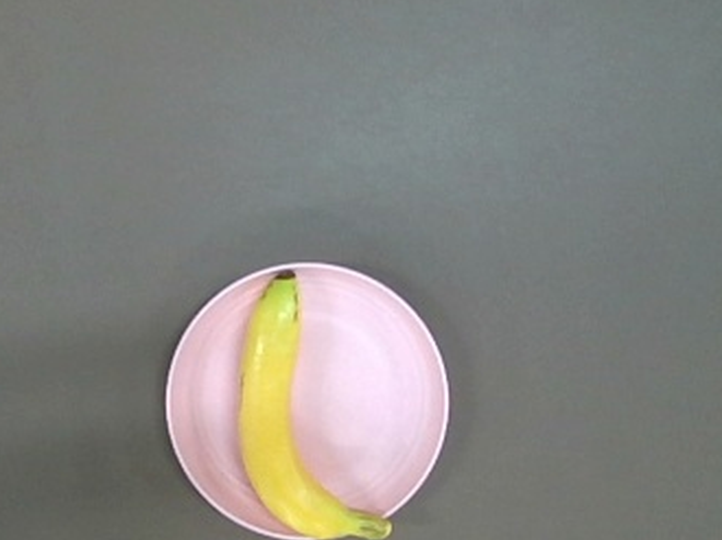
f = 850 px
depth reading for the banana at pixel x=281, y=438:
59.0cm
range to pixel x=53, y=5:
57.8cm
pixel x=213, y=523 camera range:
61.7cm
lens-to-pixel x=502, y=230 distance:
61.5cm
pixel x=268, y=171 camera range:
59.9cm
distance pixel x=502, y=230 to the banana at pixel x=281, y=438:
21.4cm
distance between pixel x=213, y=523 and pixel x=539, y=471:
24.1cm
